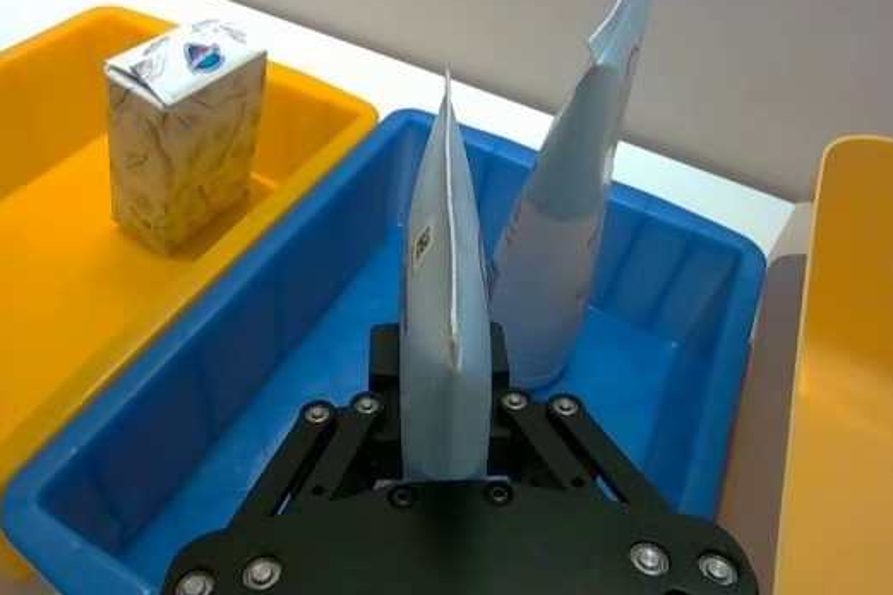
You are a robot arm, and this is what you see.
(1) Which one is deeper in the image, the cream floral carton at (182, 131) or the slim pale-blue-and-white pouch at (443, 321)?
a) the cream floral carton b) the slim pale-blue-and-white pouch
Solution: a) the cream floral carton
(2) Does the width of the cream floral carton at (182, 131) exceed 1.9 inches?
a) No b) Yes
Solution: b) Yes
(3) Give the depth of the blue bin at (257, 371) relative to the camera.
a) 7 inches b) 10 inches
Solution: b) 10 inches
